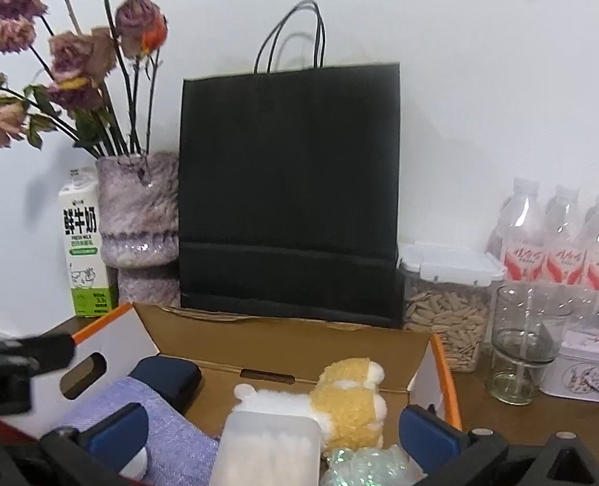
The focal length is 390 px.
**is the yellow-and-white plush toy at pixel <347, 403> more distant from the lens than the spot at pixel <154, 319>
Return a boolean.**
false

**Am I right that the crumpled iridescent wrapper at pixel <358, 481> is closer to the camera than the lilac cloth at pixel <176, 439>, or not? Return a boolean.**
true

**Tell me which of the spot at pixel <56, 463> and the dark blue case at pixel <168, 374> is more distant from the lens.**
the dark blue case at pixel <168, 374>

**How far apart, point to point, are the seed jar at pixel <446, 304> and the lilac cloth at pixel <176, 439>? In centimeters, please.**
approx. 29.1 cm

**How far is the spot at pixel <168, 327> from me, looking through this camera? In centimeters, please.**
approx. 39.8 cm

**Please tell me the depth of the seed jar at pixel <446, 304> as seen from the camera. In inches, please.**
approx. 15.0 in

